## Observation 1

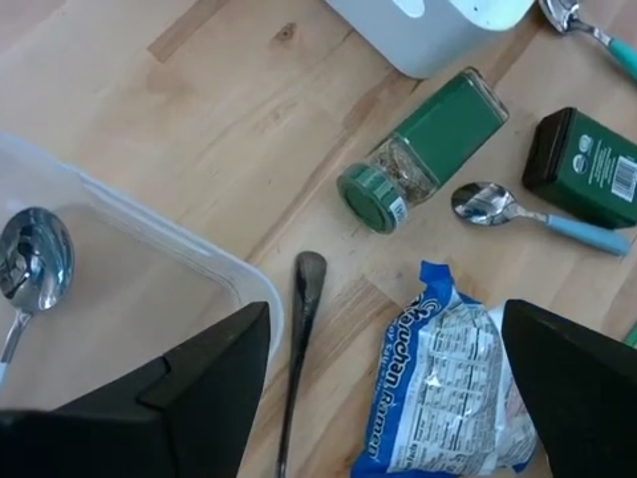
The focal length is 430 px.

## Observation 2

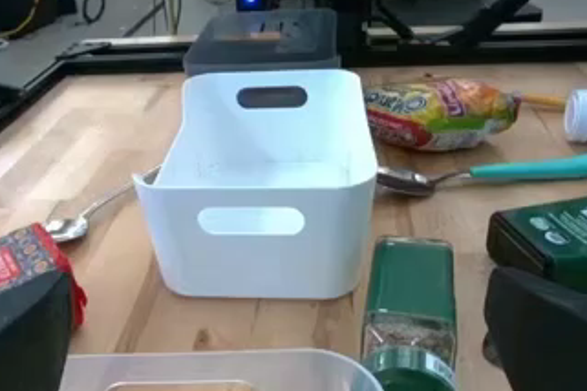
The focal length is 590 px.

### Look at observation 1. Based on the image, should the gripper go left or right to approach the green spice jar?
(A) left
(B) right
(B)

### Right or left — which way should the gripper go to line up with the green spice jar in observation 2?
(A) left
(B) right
(B)

